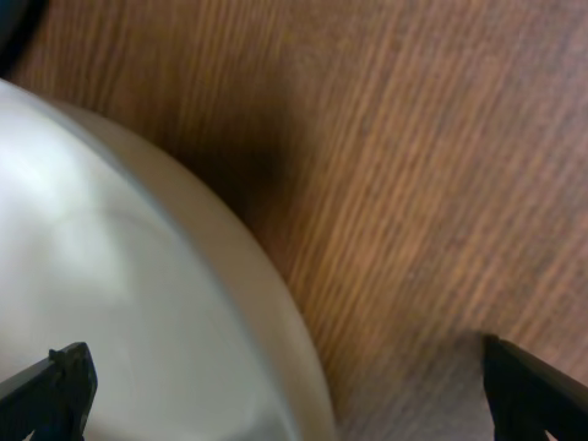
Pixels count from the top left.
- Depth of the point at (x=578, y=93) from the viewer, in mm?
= 82
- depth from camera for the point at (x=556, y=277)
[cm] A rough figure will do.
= 9
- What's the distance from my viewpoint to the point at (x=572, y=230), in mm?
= 88
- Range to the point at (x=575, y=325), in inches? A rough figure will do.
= 4
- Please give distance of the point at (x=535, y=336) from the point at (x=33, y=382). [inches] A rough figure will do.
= 4
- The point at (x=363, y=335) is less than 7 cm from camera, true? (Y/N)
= N.
